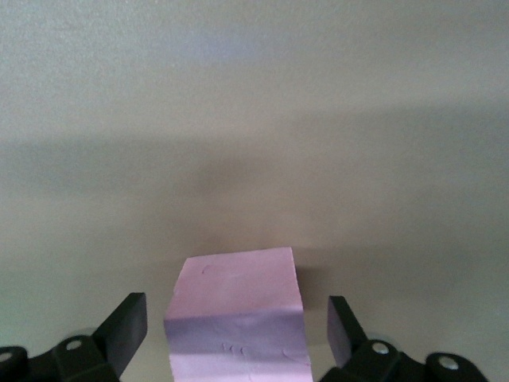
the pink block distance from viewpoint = 12.9 centimetres
